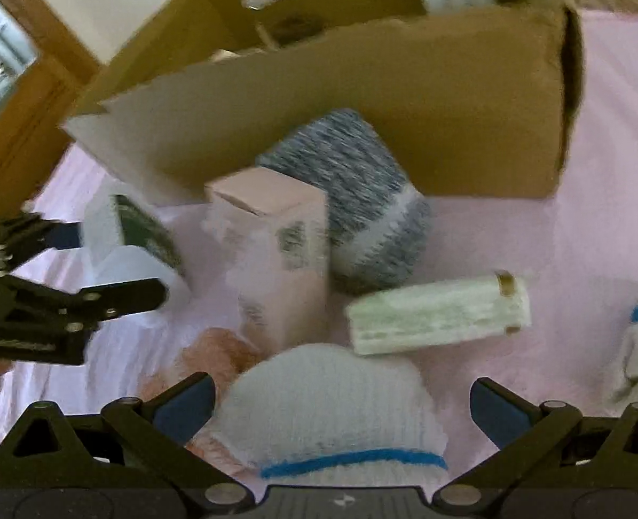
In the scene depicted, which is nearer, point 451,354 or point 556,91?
point 556,91

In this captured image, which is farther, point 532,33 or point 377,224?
point 377,224

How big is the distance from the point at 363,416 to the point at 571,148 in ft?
0.508

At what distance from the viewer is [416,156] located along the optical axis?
156mm

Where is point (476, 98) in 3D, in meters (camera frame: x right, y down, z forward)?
(0.053, -0.057, 0.121)

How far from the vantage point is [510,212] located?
6.15 inches

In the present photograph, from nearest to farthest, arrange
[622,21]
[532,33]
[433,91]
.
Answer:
[532,33] < [433,91] < [622,21]

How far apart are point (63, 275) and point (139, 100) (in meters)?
0.210

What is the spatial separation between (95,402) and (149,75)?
22.8 centimetres

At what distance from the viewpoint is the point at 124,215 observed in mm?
216

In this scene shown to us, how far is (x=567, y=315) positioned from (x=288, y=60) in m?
0.137

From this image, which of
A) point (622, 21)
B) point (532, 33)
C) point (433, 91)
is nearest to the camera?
point (532, 33)

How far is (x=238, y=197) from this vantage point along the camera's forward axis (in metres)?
0.133

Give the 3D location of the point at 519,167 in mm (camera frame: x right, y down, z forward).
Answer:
(81, -39, 143)

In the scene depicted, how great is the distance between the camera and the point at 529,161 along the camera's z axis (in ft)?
0.455

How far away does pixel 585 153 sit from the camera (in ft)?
0.498

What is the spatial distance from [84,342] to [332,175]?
0.151m

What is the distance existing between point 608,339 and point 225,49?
33.2 cm

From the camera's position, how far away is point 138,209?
236 mm

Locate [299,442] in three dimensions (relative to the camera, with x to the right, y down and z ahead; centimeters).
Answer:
(-0.6, 5.2, 10.4)

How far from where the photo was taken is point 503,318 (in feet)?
0.357

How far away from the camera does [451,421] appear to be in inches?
4.98
